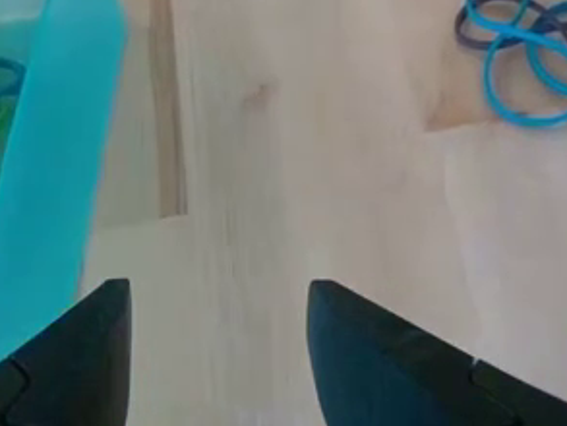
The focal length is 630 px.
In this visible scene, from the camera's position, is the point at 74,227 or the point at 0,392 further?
the point at 74,227

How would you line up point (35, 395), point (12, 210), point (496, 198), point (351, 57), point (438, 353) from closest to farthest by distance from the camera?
point (35, 395) < point (438, 353) < point (12, 210) < point (496, 198) < point (351, 57)

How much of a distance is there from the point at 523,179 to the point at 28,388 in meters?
0.188

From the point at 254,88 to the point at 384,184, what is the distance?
0.065 meters

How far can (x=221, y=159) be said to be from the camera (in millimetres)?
240

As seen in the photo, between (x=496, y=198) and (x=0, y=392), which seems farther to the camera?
(x=496, y=198)

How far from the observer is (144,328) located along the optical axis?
219mm

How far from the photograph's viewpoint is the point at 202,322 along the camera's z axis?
217 millimetres

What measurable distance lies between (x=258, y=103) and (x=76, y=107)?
0.070 m

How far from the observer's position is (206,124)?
247 millimetres

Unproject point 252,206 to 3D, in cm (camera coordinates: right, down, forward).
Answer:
(-1.2, -0.2, 23.0)

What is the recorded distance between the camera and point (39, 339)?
76 mm

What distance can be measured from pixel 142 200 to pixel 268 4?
9.8cm

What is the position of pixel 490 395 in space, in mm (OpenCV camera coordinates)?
(21, 19, 71)

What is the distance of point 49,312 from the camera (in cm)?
20.7

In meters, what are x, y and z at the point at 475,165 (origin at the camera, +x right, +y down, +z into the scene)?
(0.062, -0.016, 0.223)

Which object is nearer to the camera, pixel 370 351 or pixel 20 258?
pixel 370 351

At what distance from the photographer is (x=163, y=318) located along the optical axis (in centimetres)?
22.0

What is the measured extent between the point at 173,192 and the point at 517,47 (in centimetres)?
13.3

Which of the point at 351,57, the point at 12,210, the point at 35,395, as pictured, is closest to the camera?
the point at 35,395

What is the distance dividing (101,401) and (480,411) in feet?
0.141

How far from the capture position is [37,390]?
0.208ft

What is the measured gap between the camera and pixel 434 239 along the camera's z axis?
0.707 feet
